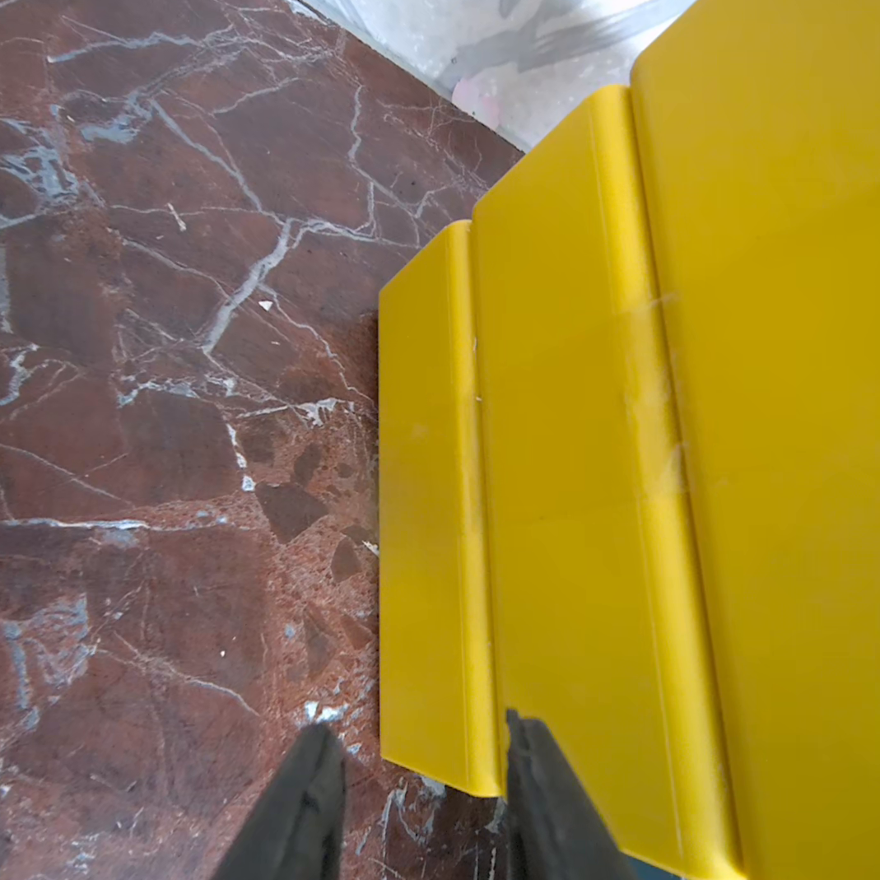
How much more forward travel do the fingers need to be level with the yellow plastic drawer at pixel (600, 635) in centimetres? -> approx. 4.3cm
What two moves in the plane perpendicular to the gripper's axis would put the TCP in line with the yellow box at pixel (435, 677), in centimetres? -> 0.5cm to the right, 7.4cm down
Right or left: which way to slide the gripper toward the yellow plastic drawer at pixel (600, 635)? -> right
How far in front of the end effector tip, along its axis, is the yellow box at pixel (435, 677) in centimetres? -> approx. 7.9cm
